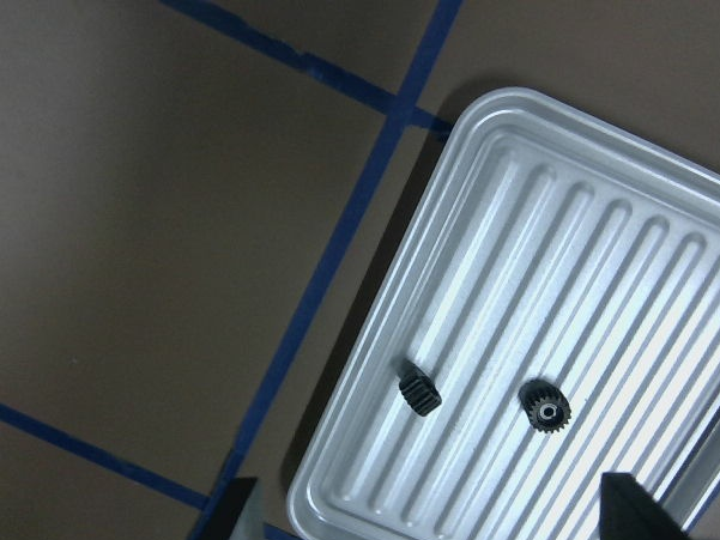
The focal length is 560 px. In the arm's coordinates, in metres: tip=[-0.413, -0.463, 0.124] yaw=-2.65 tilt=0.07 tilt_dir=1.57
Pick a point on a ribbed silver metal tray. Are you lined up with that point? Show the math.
Ribbed silver metal tray: pixel (573, 256)
Spot straight below the gripper: (418, 353)
Offset right in the picture ≈ 0.077 m
Offset up in the picture ≈ 0.050 m
Picture right, in the arm's axes = (cos(yaw), sin(yaw)) = (cos(-2.65), sin(-2.65)) = (-0.882, -0.472)
Picture up, in the arm's axes = (-sin(yaw), cos(yaw)) = (0.472, -0.882)
Move = offset right × picture right + offset up × picture up = 0.077 × (-0.882, -0.472) + 0.050 × (0.472, -0.882) = (-0.044, -0.080) m
Goal = tip + move = (-0.413, -0.463) + (-0.044, -0.080) = (-0.457, -0.543) m
Distance to move = √((-0.044)² + (-0.080)²) = 0.091 m
Lined up (within 0.02 m)? 0.091 ≥ 0.02, so no
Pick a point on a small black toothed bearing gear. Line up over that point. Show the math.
Small black toothed bearing gear: pixel (546, 407)
Spot straight below the gripper: (418, 353)
Offset right in the picture ≈ 0.066 m
Offset up in the picture ≈ -0.027 m
Picture right, in the arm's axes = (cos(yaw), sin(yaw)) = (cos(-2.65), sin(-2.65)) = (-0.882, -0.472)
Picture up, in the arm's axes = (-sin(yaw), cos(yaw)) = (0.472, -0.882)
Move = offset right × picture right + offset up × picture up = 0.066 × (-0.882, -0.472) + (-0.027) × (0.472, -0.882) = (-0.071, -0.007) m
Goal = tip + move = (-0.413, -0.463) + (-0.071, -0.007) = (-0.484, -0.470) m
Distance to move = √((-0.071)² + (-0.007)²) = 0.071 m
Lined up already (within 0.02 m)? 0.071 ≥ 0.02, so no
